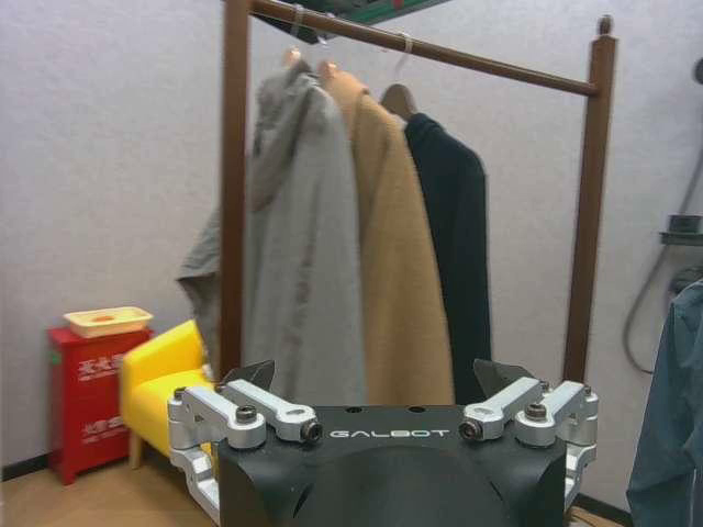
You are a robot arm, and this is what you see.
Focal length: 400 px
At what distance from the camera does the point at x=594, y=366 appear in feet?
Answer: Around 4.9 ft.
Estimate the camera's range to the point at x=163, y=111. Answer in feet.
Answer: Around 5.7 ft.
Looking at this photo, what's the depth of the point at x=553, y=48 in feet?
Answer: Around 5.1 ft.
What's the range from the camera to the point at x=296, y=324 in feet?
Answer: Around 1.8 ft.
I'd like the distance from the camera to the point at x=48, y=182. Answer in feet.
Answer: Around 4.9 ft.
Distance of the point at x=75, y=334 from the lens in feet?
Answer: Around 4.9 ft.
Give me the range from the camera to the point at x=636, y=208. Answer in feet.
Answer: Around 4.6 ft.
